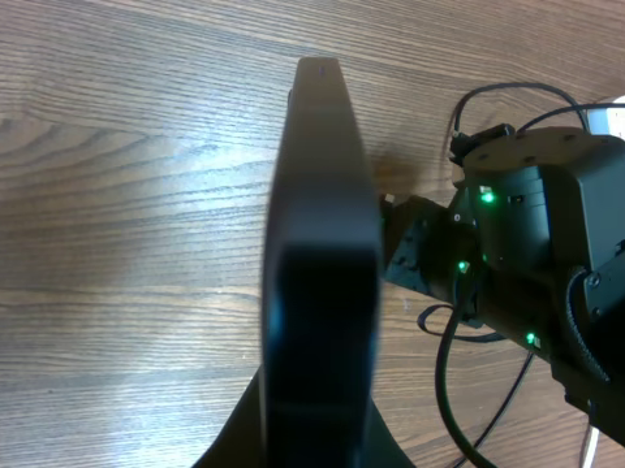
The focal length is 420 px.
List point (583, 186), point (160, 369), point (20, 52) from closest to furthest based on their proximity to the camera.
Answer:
point (583, 186) < point (20, 52) < point (160, 369)

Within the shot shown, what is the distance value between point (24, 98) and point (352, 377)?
0.333 metres

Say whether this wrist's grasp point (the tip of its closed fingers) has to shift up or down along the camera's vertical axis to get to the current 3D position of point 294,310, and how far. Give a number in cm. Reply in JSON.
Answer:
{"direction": "up", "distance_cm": 2.5}

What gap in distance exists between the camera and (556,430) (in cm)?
56.0

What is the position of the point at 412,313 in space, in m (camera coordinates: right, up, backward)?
(0.102, -0.083, -0.445)

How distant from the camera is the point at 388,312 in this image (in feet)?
1.419

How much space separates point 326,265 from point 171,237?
31.2 cm

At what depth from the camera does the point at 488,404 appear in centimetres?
50.5

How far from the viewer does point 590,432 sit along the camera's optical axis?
1.912 feet

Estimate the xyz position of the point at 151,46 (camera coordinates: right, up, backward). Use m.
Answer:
(-0.123, 0.144, -0.316)

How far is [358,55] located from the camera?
38.6 cm

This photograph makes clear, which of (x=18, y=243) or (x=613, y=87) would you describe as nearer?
(x=18, y=243)

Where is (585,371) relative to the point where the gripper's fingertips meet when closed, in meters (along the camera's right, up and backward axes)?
(0.129, -0.028, -0.101)

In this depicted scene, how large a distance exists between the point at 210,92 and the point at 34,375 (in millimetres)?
259

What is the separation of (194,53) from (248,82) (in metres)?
0.047

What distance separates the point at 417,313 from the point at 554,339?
0.231 meters

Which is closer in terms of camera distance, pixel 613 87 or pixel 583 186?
pixel 583 186

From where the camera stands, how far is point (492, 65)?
1.467 feet

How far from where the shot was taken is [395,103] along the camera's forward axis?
1.335 ft

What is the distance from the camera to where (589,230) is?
0.187 m

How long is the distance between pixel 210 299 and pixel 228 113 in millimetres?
157

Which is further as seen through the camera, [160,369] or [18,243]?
[160,369]

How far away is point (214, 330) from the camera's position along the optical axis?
0.362m

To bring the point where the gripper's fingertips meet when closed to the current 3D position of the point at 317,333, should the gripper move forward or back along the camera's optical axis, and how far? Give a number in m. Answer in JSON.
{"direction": "back", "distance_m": 0.043}

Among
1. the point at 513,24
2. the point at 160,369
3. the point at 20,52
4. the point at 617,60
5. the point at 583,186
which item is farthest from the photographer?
the point at 617,60

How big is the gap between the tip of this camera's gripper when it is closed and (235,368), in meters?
0.299

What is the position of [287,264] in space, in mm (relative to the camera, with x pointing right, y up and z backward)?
(-3, -4, -50)
